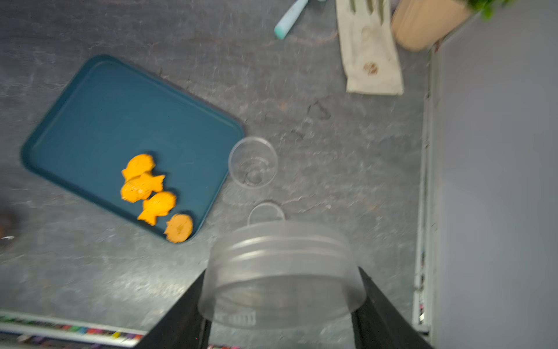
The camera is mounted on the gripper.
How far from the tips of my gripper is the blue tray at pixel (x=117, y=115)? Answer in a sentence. The gap is 41.2 cm.
